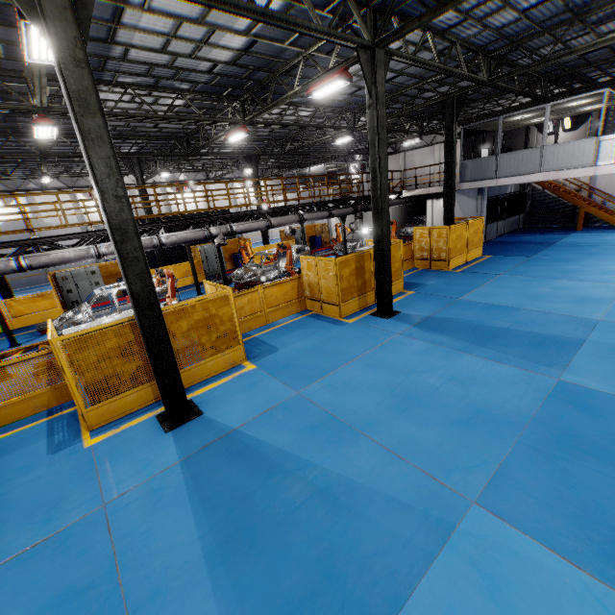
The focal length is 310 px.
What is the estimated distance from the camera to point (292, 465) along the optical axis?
17.3 feet

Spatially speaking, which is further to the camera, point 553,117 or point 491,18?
point 553,117

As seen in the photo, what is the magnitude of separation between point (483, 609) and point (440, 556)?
0.57 m

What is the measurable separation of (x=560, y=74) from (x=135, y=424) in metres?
25.3

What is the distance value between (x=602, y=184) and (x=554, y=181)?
2.86 meters

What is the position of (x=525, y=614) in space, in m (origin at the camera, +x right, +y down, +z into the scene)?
(2.21, 3.11, 3.12)

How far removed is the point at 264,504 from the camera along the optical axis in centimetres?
464

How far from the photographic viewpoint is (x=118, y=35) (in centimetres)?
851

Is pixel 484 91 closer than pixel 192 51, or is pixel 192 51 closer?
pixel 192 51

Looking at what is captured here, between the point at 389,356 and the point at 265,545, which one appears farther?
the point at 389,356

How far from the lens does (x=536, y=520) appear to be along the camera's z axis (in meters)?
3.95

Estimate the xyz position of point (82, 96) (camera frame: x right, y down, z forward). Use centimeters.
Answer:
(-355, -332, 484)

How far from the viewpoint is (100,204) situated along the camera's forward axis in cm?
539

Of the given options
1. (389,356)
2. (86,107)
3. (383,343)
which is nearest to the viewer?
(86,107)

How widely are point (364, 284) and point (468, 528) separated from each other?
349 inches

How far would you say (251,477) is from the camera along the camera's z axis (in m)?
5.14

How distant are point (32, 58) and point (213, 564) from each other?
387 inches

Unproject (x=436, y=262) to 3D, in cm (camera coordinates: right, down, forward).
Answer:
(690, -238, 1641)

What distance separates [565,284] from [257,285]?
1367 cm

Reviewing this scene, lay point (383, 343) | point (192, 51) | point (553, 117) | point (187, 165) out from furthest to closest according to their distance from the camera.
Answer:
point (187, 165) → point (553, 117) → point (192, 51) → point (383, 343)

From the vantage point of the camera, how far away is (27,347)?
12.0 metres

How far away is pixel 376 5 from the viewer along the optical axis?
8352 millimetres

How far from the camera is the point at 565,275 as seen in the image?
1298cm
